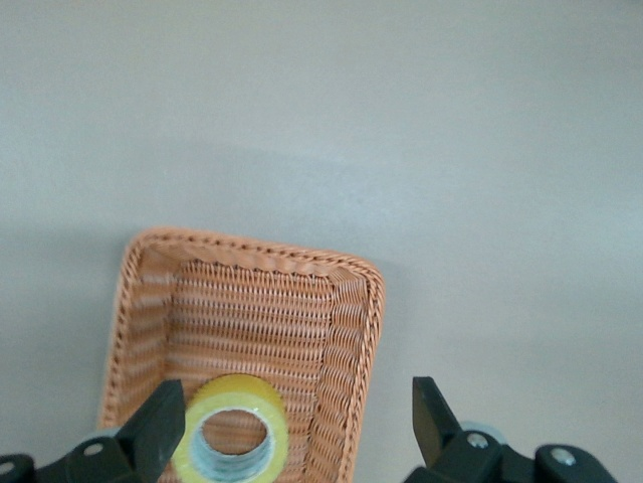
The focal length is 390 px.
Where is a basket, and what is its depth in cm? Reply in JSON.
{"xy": [213, 304], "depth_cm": 40.7}
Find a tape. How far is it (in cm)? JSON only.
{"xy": [199, 463], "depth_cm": 38.5}
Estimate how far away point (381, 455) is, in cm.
44.6
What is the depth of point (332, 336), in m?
0.422
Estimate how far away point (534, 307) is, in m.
0.461
